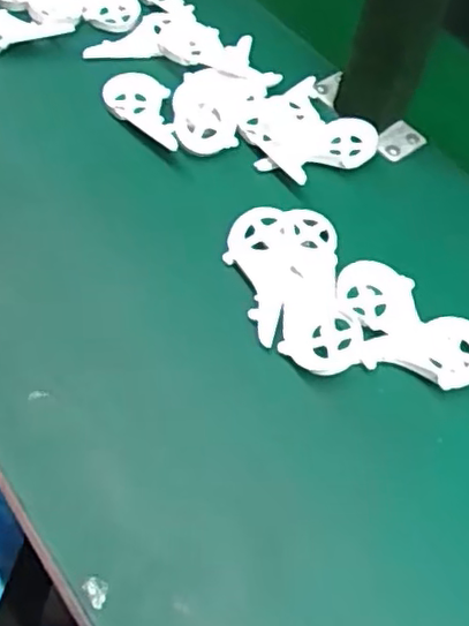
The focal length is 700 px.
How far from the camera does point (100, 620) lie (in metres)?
0.37

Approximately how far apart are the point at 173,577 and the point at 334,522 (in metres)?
0.09

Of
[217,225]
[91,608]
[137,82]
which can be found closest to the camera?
[91,608]

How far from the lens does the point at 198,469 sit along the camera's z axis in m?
0.41

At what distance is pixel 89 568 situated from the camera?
379 mm

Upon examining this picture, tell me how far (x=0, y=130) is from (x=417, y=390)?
0.35 meters

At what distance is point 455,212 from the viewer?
1.615 feet

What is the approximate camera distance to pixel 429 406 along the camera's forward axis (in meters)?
0.44

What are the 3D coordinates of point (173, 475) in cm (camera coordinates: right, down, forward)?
(-3.4, 8.8, 40.9)

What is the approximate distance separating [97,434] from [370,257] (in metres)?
0.21

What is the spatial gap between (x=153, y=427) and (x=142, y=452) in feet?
0.05

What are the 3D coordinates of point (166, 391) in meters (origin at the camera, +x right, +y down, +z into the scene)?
(-0.040, 0.044, 0.426)

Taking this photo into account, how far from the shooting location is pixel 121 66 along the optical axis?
1.796ft

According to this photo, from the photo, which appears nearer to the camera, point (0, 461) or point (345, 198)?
point (0, 461)

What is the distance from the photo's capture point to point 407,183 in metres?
0.52

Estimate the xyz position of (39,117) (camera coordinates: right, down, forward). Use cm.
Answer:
(-14.9, -15.0, 51.8)

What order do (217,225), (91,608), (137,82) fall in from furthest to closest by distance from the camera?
(137,82), (217,225), (91,608)

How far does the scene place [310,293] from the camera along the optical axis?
1.497 ft

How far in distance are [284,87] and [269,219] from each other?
14.5 cm

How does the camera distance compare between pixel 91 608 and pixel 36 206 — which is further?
pixel 36 206

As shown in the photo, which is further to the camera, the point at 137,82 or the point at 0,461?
the point at 137,82

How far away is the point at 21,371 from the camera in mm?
421

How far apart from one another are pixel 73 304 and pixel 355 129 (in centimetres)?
25.3
